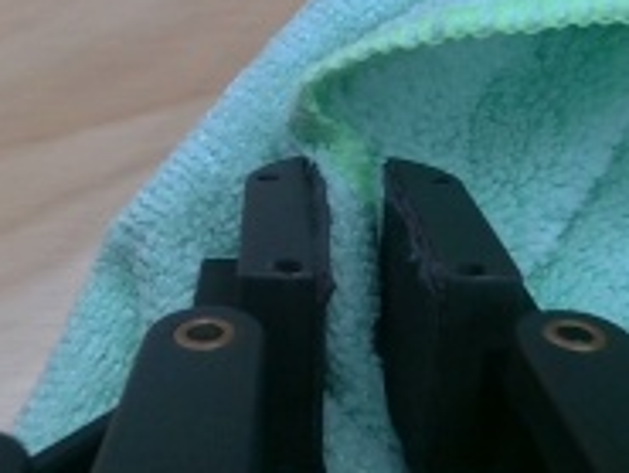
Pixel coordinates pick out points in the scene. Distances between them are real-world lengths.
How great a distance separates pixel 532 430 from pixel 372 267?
0.04 meters

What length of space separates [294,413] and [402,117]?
1.99 inches

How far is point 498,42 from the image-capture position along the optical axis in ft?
0.38

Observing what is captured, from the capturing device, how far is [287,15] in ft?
0.44

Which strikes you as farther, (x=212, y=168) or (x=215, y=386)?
(x=212, y=168)

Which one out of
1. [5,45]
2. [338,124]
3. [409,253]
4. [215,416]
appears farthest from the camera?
[5,45]

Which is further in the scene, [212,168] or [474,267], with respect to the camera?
[212,168]

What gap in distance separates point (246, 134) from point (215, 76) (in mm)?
27

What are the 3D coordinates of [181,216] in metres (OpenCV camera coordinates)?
(-0.018, -0.003, 0.102)

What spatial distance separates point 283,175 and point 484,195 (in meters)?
0.03

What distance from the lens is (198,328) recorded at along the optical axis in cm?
7.5

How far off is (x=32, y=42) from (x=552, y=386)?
0.346 ft

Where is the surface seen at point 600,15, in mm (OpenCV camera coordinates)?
(38, -29, 98)

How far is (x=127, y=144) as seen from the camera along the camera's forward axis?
123mm

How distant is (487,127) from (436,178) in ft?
0.07

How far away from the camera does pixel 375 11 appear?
0.12 m

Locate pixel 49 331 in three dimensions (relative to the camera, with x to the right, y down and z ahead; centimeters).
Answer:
(-4.0, 1.4, 11.0)

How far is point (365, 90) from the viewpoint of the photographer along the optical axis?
0.359 feet

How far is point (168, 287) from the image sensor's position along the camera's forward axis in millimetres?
98

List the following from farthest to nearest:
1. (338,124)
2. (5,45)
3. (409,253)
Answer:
(5,45)
(338,124)
(409,253)

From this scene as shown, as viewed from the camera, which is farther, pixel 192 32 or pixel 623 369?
pixel 192 32

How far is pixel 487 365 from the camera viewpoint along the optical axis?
0.08 meters

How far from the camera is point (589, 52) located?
0.385ft
